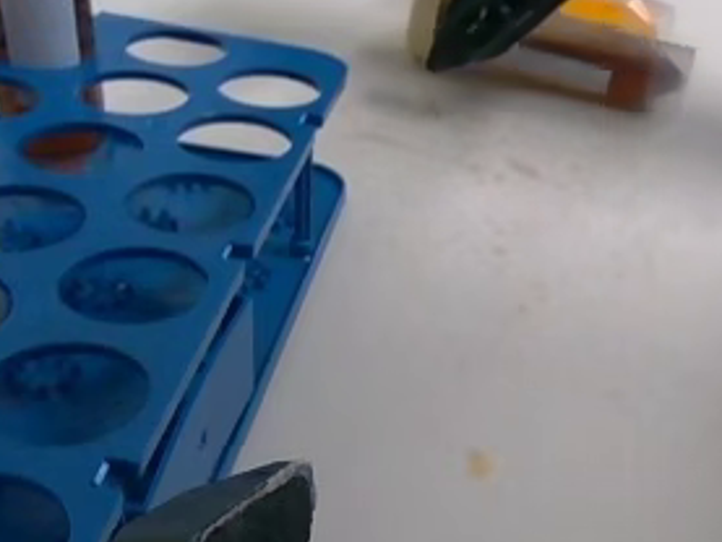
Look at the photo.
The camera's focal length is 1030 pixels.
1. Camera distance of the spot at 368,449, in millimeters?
244
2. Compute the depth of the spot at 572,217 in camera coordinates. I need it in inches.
13.8
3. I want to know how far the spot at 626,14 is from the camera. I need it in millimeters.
471
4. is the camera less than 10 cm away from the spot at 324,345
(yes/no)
no
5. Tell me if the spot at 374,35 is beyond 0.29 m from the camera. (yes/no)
yes
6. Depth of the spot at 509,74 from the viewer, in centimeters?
45.2
